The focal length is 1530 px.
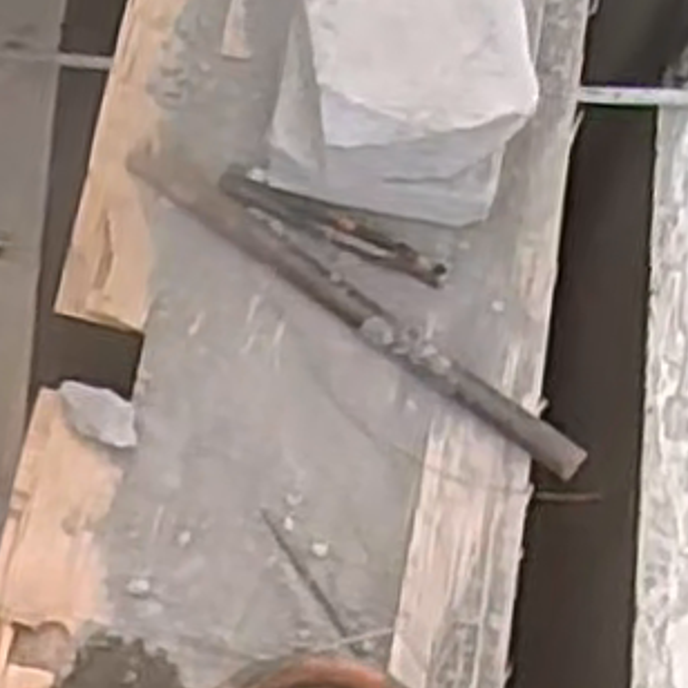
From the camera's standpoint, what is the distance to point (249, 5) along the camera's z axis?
139.0cm

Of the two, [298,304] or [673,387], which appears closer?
[298,304]

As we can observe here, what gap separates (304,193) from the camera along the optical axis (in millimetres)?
1303

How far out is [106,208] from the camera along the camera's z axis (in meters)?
1.348

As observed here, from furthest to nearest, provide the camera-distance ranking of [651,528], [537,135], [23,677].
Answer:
[651,528]
[537,135]
[23,677]

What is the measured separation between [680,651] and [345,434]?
1168 millimetres

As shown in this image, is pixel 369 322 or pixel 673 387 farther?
pixel 673 387

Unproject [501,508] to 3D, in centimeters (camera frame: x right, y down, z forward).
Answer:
(13.2, 13.7, 130.0)

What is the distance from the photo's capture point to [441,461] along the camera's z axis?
1.303 meters

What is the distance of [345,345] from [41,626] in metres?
0.340

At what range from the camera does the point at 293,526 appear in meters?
1.294

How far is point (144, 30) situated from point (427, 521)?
20.25 inches

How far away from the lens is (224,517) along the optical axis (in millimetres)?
1292

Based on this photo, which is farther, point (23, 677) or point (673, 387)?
point (673, 387)

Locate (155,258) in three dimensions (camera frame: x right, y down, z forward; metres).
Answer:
(-0.165, -0.075, 1.337)

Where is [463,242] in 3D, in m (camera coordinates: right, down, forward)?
(0.106, -0.090, 1.349)

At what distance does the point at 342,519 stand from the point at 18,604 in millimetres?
273

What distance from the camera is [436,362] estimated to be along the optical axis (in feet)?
4.282

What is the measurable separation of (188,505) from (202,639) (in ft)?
0.358

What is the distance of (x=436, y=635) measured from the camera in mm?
1266

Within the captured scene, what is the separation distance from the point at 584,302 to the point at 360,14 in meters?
1.701

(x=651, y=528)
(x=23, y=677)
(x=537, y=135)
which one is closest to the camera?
(x=23, y=677)

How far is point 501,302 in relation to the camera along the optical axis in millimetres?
1342
